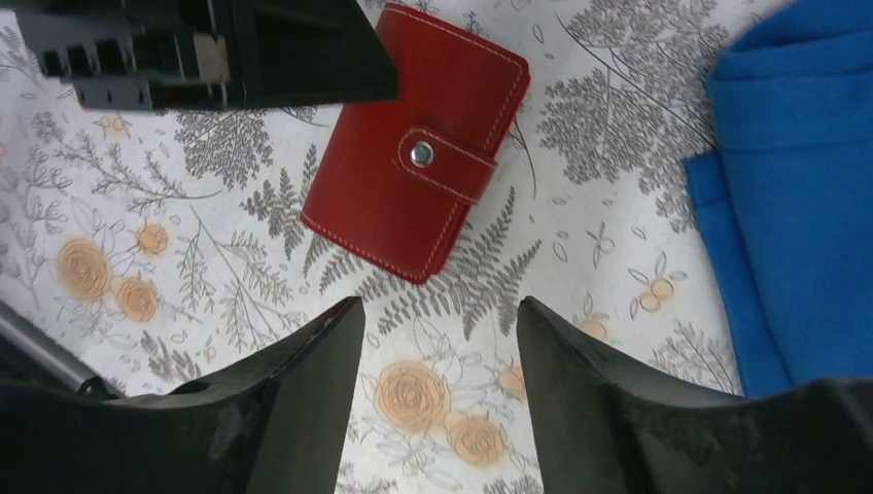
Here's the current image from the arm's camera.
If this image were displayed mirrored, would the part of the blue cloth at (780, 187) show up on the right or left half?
left
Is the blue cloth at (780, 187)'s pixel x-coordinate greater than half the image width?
yes
